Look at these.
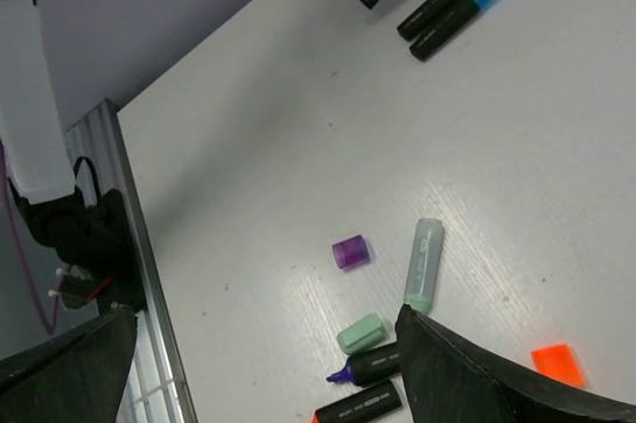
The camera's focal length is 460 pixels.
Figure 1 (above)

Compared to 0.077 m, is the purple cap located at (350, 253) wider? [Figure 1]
no
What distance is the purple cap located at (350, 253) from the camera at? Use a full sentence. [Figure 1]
The distance between the lens and the purple cap located at (350, 253) is 0.443 m.
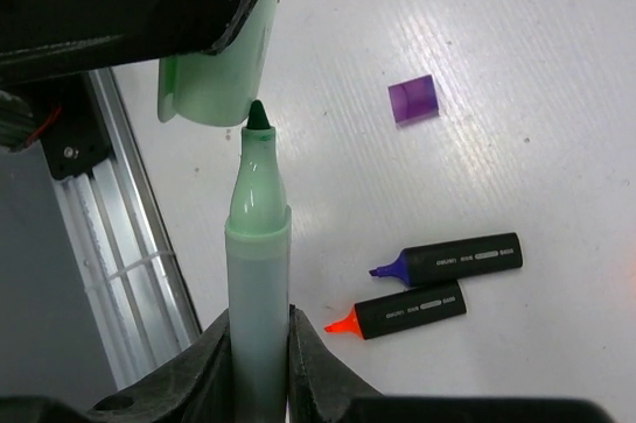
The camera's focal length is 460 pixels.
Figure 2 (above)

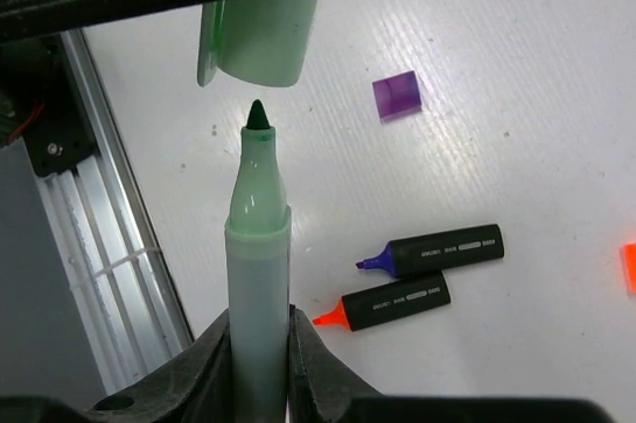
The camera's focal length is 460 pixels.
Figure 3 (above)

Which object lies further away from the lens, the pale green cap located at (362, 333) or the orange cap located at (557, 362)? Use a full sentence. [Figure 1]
Between the pale green cap located at (362, 333) and the orange cap located at (557, 362), the object deeper in the scene is the pale green cap.
